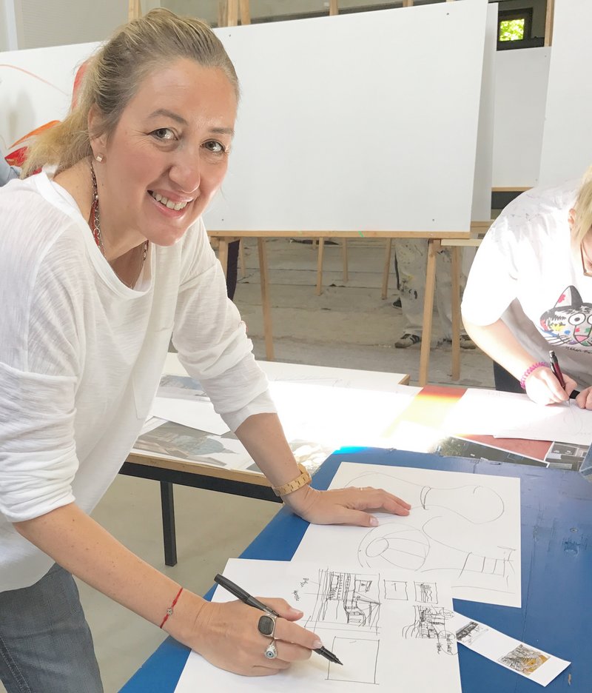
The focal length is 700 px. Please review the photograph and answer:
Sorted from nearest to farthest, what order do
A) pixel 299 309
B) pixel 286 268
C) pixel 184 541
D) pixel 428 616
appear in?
pixel 428 616, pixel 184 541, pixel 299 309, pixel 286 268

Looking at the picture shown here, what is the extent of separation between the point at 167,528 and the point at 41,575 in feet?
3.85

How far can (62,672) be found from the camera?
96cm

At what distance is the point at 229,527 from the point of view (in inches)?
93.0

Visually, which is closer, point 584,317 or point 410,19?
point 584,317

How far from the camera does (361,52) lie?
2.81 metres

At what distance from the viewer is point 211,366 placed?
1.09m

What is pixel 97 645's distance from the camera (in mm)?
1806

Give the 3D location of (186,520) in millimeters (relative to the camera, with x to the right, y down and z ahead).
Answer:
(-378, 604, 2420)

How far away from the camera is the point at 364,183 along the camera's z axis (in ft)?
9.66

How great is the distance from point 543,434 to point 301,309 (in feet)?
13.3

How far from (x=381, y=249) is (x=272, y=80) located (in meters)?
5.15

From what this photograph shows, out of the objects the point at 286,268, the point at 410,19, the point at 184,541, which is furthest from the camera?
the point at 286,268

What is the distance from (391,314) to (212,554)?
317 cm

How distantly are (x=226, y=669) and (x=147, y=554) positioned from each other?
61.3 inches

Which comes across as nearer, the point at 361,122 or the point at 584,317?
the point at 584,317

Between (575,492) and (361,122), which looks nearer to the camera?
(575,492)

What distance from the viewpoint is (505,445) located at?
1290 millimetres

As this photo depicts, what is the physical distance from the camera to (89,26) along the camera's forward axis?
6.11 metres

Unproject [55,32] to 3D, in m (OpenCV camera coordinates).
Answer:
(-1.97, -2.58, 5.74)

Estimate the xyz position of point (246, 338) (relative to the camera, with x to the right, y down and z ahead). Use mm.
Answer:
(-83, -13, 1155)

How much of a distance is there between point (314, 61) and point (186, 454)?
6.92 feet

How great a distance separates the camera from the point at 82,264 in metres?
0.77
